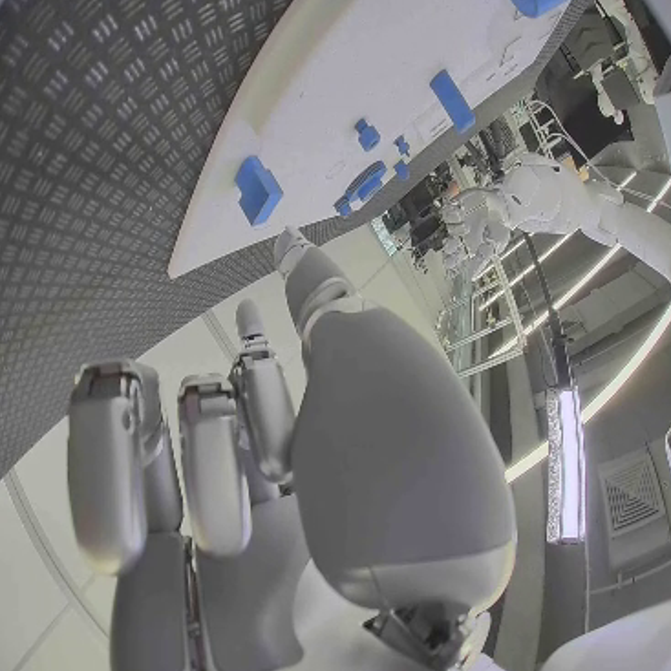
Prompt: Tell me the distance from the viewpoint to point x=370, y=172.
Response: approximately 0.278 metres

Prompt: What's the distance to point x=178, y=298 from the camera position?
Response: approximately 0.210 metres

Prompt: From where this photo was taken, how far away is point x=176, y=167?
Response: approximately 0.093 metres

